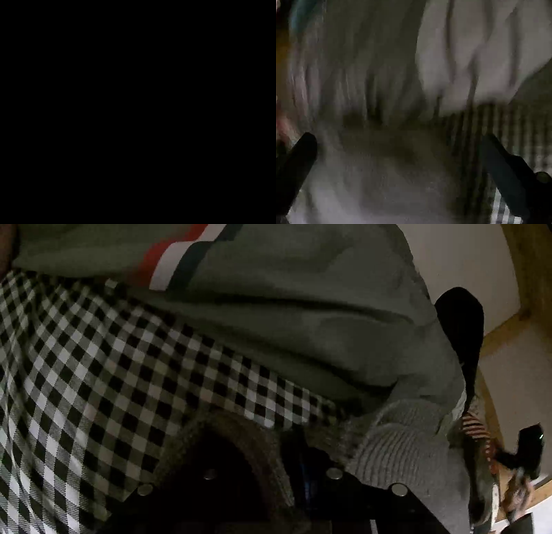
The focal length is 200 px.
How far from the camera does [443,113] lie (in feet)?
0.821

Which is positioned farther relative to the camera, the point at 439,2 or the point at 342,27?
the point at 342,27

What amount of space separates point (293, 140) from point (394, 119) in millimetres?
572

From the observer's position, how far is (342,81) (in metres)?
0.412

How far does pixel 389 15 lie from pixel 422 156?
0.278 meters

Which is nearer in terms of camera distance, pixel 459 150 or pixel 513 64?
pixel 513 64

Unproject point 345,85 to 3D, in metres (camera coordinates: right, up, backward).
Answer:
(-0.147, 0.055, -0.403)

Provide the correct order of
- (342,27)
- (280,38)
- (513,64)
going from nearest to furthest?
(513,64), (342,27), (280,38)

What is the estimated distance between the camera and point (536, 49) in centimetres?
17.2

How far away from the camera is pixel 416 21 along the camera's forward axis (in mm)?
299

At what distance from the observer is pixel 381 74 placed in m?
0.326

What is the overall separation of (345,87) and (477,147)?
0.948ft

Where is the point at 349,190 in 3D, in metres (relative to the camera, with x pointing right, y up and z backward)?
(-0.136, -0.176, -0.394)

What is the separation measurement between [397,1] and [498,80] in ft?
0.914

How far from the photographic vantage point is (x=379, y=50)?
13.77 inches

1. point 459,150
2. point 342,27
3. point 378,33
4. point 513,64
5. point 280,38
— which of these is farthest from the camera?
point 280,38

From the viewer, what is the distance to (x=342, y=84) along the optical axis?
412 millimetres

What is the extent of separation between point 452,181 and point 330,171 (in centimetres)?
31.8

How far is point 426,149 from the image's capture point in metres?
0.315

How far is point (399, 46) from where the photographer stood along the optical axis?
31.2 centimetres

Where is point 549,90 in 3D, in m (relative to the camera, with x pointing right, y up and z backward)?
(0.151, 0.017, -0.181)

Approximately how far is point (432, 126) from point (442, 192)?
10.0 centimetres

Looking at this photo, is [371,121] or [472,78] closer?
[472,78]
